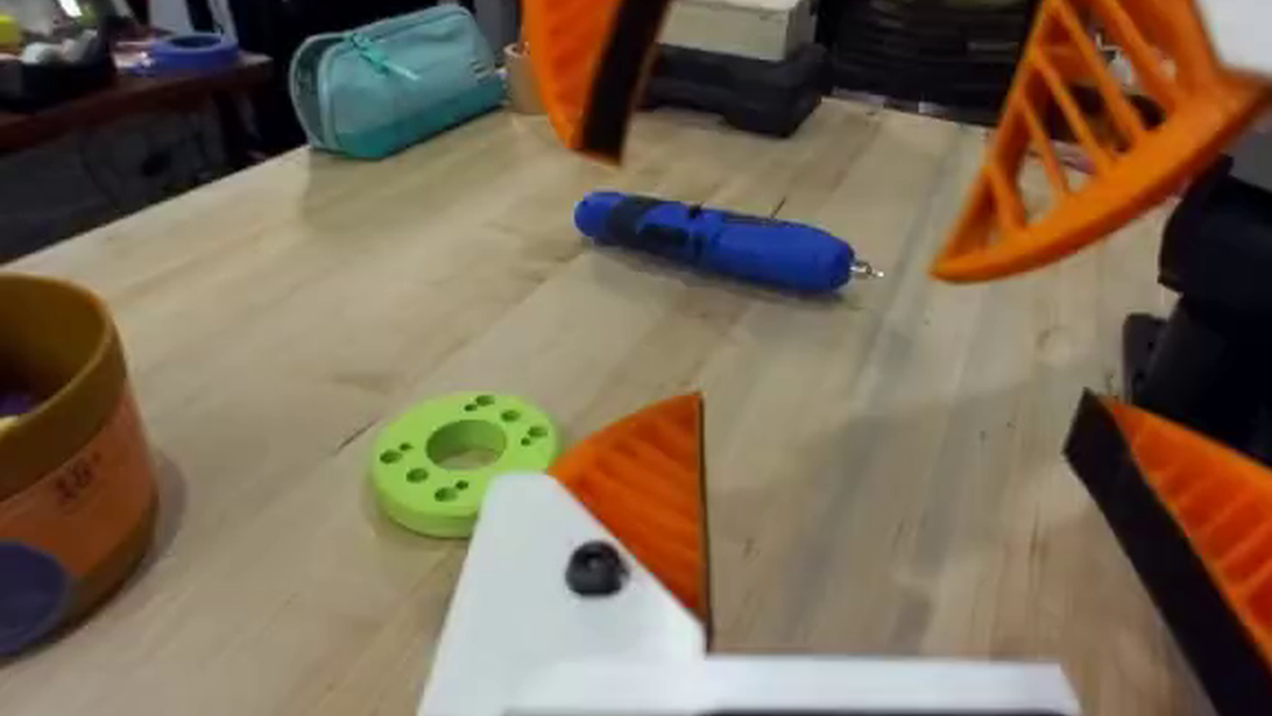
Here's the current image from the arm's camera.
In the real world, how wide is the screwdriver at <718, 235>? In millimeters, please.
50
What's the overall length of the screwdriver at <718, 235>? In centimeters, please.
23.0
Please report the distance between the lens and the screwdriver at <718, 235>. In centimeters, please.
56.8
